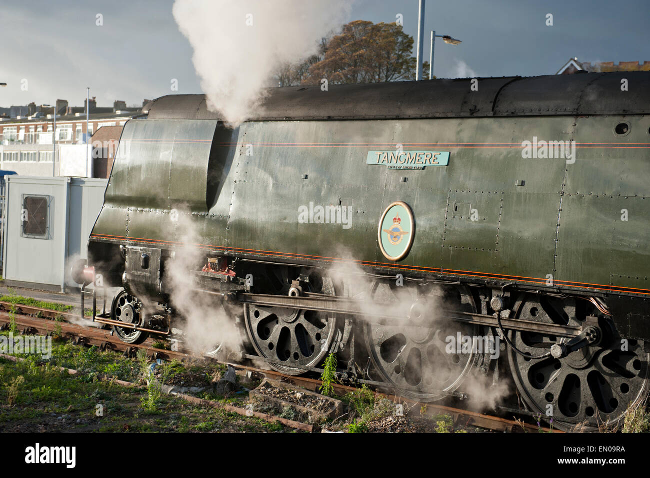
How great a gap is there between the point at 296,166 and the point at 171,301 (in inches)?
126

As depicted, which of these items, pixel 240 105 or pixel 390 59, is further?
pixel 390 59

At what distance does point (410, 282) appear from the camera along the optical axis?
7.06 meters

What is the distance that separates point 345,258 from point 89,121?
5970 cm

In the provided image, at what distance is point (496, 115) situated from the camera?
21.3 ft

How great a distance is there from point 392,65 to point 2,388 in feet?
107

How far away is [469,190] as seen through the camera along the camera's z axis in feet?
21.4

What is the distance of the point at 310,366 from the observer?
8102 mm

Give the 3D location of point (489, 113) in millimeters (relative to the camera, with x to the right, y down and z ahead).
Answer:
(1880, -1437, 6547)

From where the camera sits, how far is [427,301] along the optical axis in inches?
278

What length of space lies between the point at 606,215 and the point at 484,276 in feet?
4.55

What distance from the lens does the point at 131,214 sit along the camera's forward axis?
31.1 ft

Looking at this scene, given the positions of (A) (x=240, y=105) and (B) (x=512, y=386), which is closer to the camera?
(B) (x=512, y=386)

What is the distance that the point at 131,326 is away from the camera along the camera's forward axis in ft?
32.1

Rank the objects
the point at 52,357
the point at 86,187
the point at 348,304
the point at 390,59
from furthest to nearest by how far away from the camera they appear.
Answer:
the point at 390,59
the point at 86,187
the point at 52,357
the point at 348,304

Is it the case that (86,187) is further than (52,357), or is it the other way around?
(86,187)

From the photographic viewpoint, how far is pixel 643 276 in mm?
5516

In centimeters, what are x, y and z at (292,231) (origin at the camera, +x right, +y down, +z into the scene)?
(-44, -9, 772)

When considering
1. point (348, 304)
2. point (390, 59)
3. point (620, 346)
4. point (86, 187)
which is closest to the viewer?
point (620, 346)

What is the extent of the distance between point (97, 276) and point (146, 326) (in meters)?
1.26

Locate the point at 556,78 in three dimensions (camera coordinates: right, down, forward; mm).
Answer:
(2657, -1838, 6570)

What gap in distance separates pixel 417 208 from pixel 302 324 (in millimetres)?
2572

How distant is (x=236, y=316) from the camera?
8.87 meters
